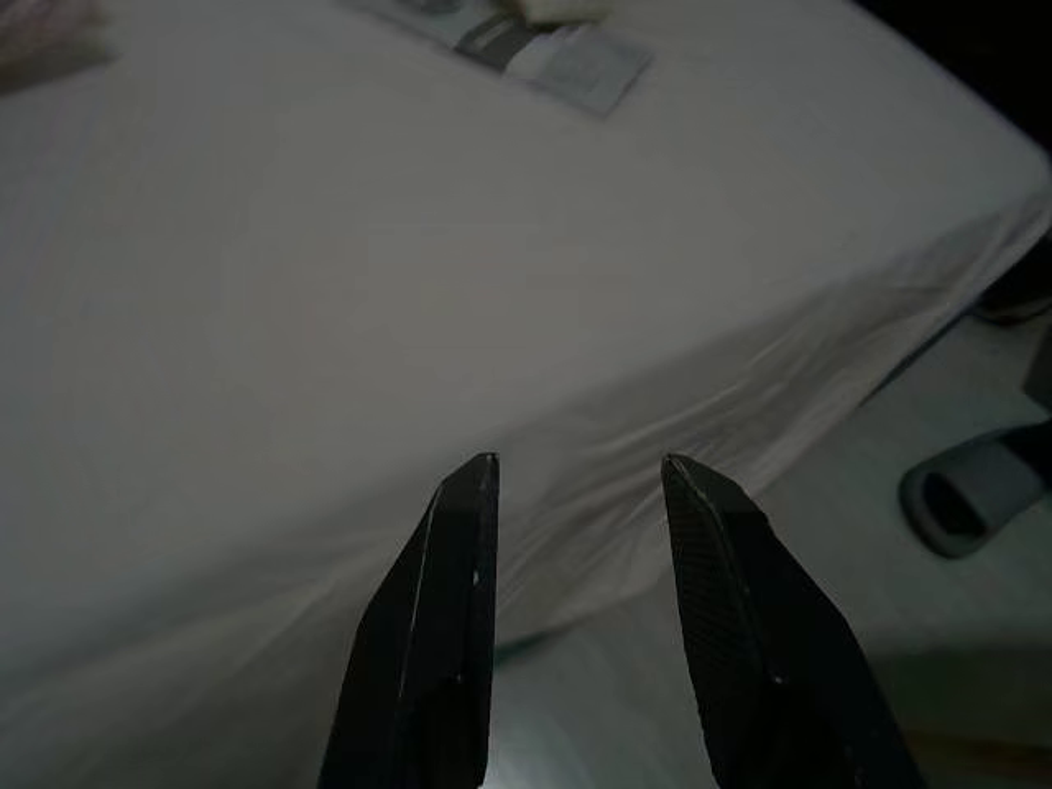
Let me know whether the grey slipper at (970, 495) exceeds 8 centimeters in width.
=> yes
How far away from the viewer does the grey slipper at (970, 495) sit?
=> 842 millimeters
